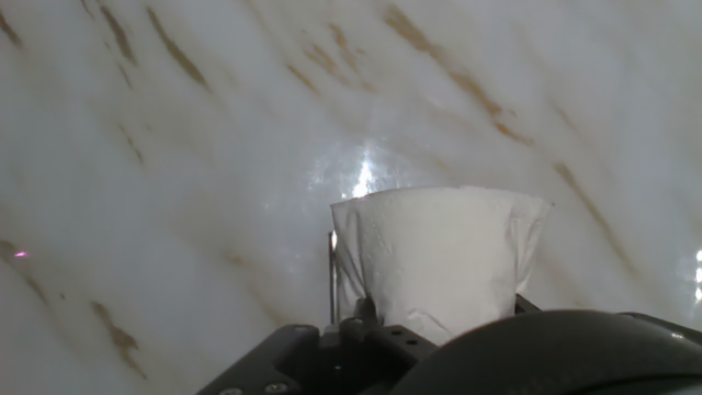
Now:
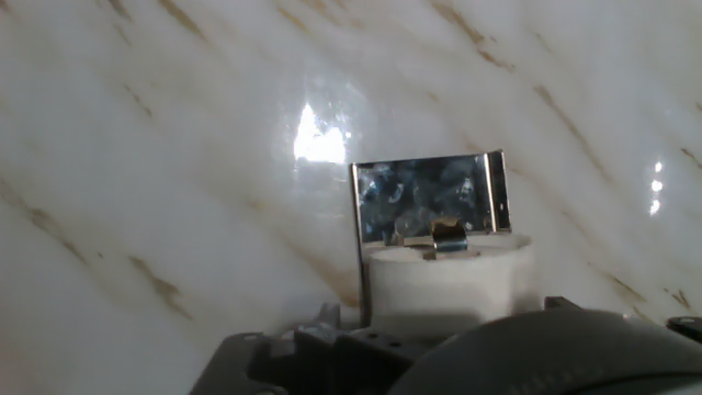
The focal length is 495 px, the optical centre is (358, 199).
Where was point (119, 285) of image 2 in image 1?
[78, 335]
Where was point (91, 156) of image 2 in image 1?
[72, 193]
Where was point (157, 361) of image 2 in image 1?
out of view
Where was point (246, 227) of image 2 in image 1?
[221, 285]
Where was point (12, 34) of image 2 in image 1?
[16, 64]
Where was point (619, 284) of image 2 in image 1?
hidden
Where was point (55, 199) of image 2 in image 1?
[29, 234]
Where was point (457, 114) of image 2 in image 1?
[465, 184]
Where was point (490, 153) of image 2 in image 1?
hidden
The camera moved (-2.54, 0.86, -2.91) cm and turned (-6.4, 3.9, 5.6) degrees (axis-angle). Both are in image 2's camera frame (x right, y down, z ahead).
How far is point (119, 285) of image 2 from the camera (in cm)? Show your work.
In image 1: (78, 335)
Lens distortion: small
Corrected for the turn = (78, 335) rotated by (6.4, -3.9, -5.6) degrees = (53, 310)
Parallax in x = 53 - 119 = -66 px
Pixels from centre = 53 - 358 = -305 px
Depth = (focal length * move right - pixels from centre * move ahead) / parallax = (495 * (-2.54) - (-305) * (-2.91)) / (-66) = (-1257.3 - 887.55) / (-66) = -2144.85 / (-66) = 32.5 cm
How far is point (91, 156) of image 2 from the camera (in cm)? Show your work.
In image 1: (72, 193)
Lens distortion: small
Corrected for the turn = (72, 193) rotated by (6.4, -3.9, -5.6) degrees = (22, 167)
Parallax in x = 22 - 91 = -69 px
Pixels from centre = 22 - 358 = -336 px
Depth = (focal length * move right - pixels from centre * move ahead) / parallax = (495 * (-2.54) - (-336) * (-2.91)) / (-69) = (-1257.3 - 977.76) / (-69) = -2235.06 / (-69) = 32.4 cm
